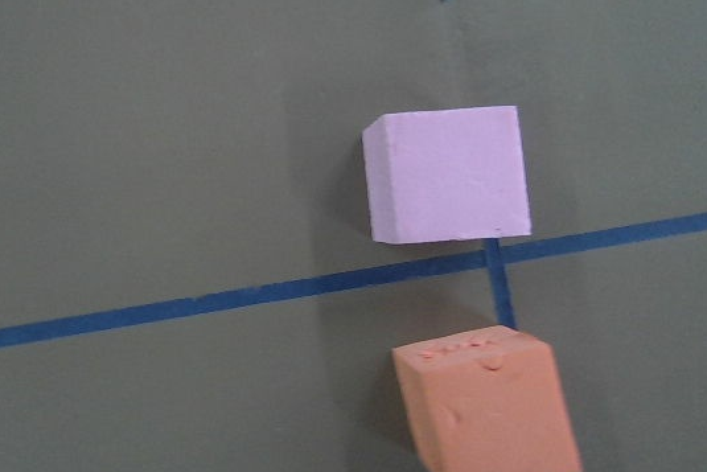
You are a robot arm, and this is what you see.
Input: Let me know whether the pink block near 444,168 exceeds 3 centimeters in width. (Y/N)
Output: Y
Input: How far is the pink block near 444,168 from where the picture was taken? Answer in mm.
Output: The camera is 284 millimeters from the pink block near 444,168.
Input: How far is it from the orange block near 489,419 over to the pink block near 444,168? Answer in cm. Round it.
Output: Looks like 11 centimeters.
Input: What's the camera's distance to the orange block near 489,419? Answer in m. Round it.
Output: Maybe 0.27 meters.
